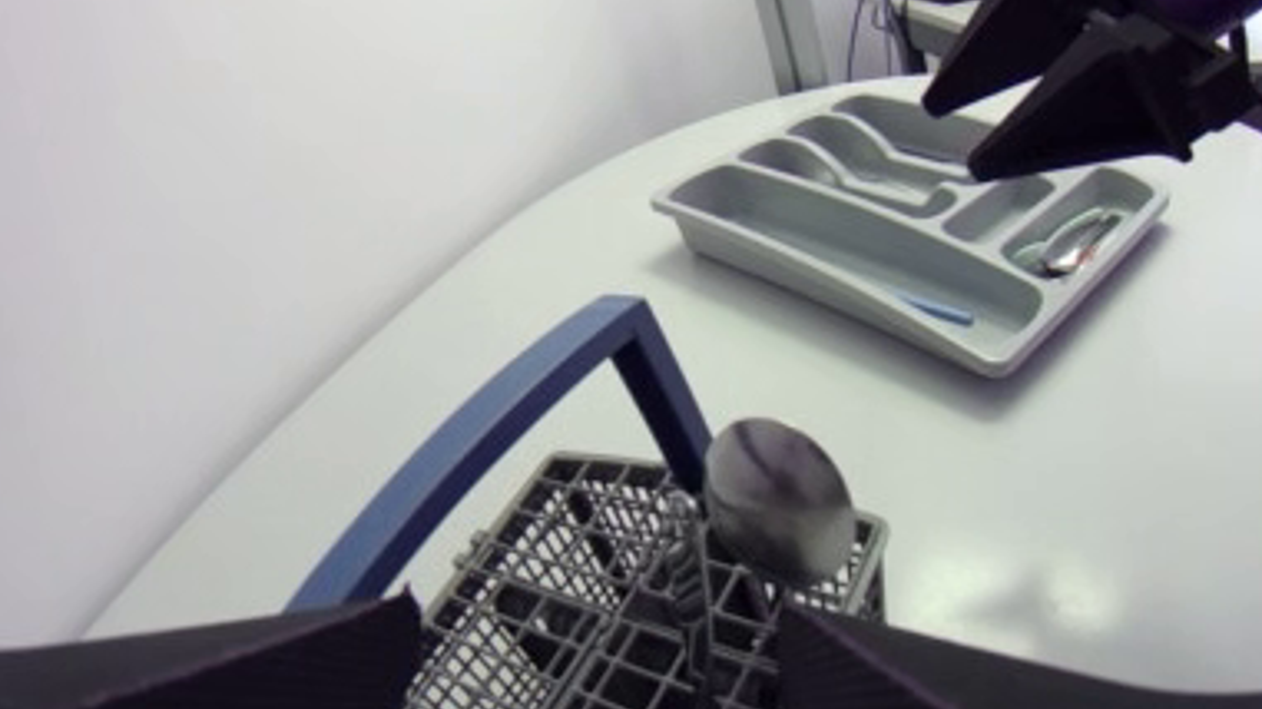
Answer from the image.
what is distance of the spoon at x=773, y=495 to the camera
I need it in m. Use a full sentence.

From the viewpoint of this photo, the spoon at x=773, y=495 is 0.176 m away.

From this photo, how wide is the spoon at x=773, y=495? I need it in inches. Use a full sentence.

The span of the spoon at x=773, y=495 from edge to edge is 1.6 in.

